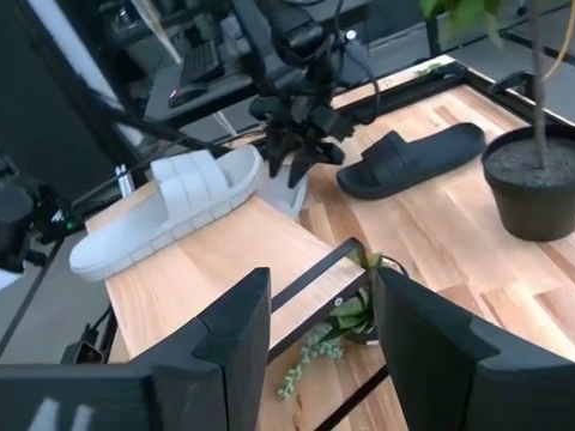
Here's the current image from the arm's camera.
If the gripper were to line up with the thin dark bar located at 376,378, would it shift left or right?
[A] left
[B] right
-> [B]
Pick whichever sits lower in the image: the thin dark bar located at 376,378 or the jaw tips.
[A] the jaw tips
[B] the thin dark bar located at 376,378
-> [B]
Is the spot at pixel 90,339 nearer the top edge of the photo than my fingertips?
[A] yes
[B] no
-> [B]
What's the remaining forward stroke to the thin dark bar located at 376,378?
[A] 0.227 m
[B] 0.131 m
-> [A]
